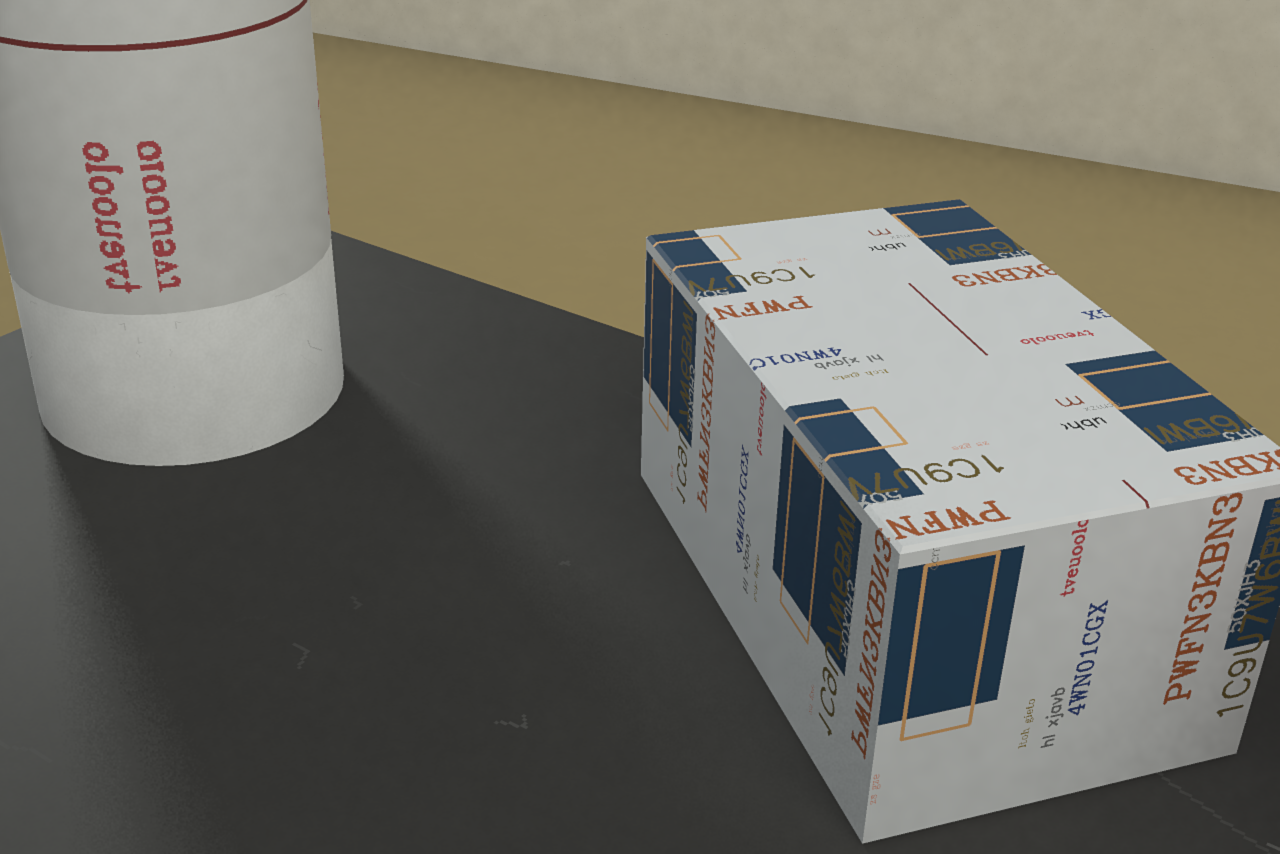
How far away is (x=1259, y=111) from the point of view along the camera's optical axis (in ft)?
9.405

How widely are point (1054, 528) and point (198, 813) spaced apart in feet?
0.504

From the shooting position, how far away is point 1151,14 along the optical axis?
286.7cm

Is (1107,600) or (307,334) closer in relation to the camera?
(1107,600)

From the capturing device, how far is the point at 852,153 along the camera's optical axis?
3.052 metres

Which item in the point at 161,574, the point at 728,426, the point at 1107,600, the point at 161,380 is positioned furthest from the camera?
the point at 161,380

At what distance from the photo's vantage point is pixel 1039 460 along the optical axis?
0.255 meters

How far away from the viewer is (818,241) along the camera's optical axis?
32.9 cm

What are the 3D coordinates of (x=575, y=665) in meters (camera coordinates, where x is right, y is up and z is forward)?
(-0.013, -0.047, 0.304)

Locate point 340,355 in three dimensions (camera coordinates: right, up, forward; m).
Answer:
(-0.077, 0.018, 0.396)

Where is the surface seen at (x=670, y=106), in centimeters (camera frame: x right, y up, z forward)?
(6.5, 68.4, 327.2)

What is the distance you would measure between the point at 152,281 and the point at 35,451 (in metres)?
0.061

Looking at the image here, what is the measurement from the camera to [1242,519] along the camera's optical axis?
253 millimetres

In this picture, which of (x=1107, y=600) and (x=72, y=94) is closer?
(x=1107, y=600)

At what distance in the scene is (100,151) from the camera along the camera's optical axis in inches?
12.73

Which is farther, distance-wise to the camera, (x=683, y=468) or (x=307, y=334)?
(x=307, y=334)

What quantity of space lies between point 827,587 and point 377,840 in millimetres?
89

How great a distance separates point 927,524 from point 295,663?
0.134 metres

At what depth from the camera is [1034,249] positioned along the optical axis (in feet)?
8.755

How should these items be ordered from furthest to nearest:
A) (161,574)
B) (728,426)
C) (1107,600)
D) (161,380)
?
1. (161,380)
2. (161,574)
3. (728,426)
4. (1107,600)

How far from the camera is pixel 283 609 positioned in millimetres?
318

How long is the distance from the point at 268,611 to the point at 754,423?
0.362 ft

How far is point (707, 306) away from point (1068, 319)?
0.231 ft
